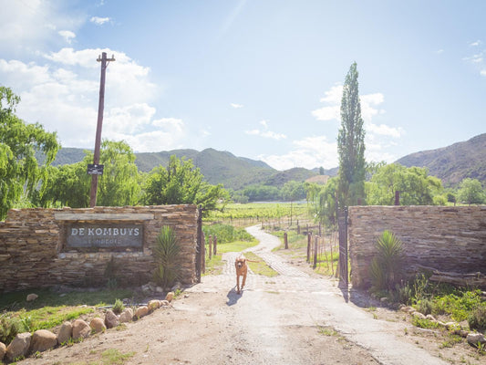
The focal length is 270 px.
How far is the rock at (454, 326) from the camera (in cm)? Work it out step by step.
Opposite edges: (445, 326), (459, 325)
Real size ~ 28.3 cm
Size in the image = sqrt((459 - 445)**2 + (326 - 325)**2) = 14 px
Distance = focal length * real size / size in the image = 270 * 28.3 / 14 = 545.8 cm
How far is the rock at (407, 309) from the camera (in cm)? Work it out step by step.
Opposite edges: (400, 309), (415, 309)
Real size ~ 38.6 cm
Size in the image = 415 - 400 = 15 px
Distance = focal length * real size / size in the image = 270 * 38.6 / 15 = 694.8 cm
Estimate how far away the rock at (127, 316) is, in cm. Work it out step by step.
Opposite edges: (126, 307), (126, 322)
Real size ~ 31.8 cm
Size in the image = 322 - 307 = 15 px
Distance = focal length * real size / size in the image = 270 * 31.8 / 15 = 572.4 cm
